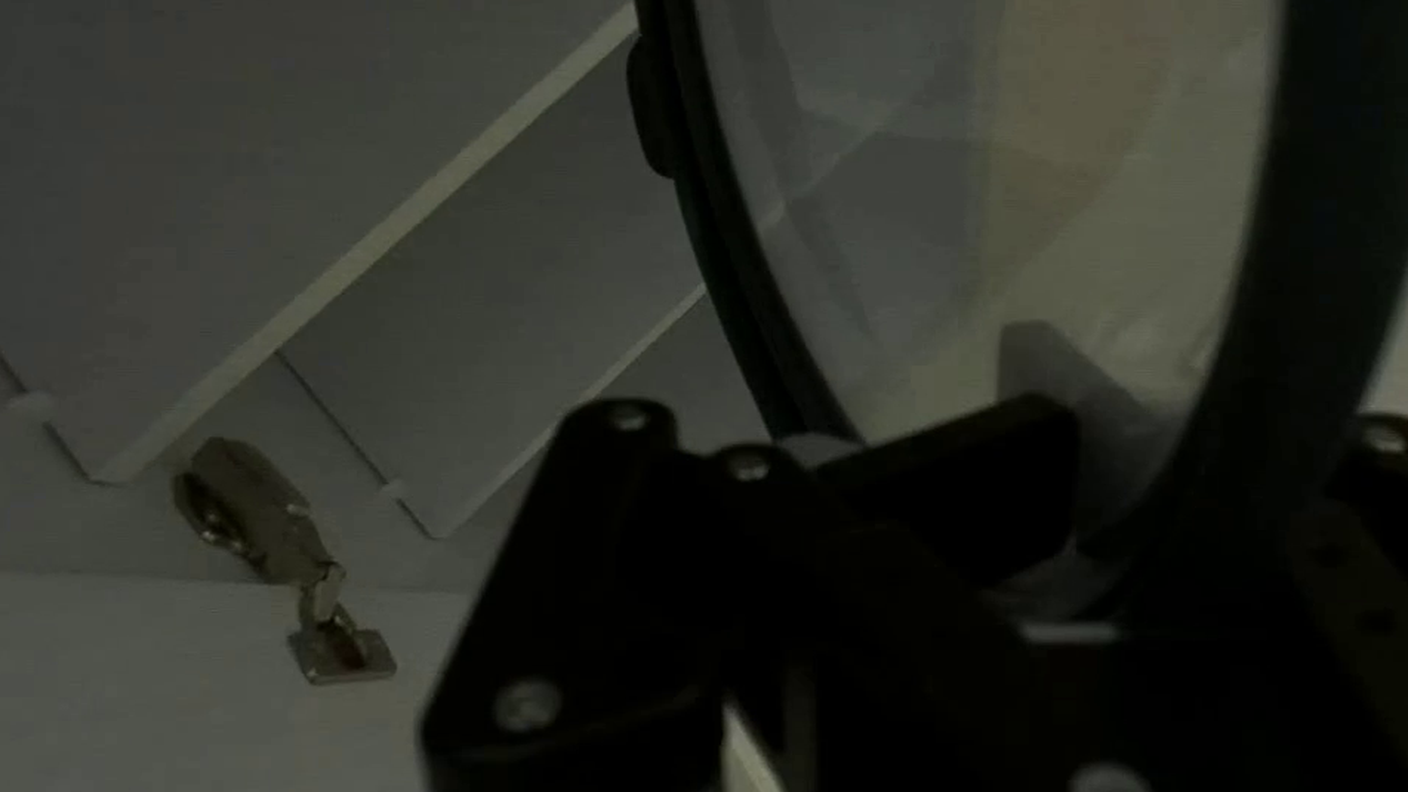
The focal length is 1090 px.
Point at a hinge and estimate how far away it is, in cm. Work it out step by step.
Position in the image: (264, 512)
Edges: (198, 447), (375, 679)
Apparent size = √((375 - 198)² + (679 - 447)²) = 292 px
True size ≈ 11.1 cm
Distance = focal length × true size / apparent size = 1090 × 11.1 / 292 = 41.4 cm
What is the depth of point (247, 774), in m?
0.309
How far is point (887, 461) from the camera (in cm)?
12.0
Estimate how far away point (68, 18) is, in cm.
42.1
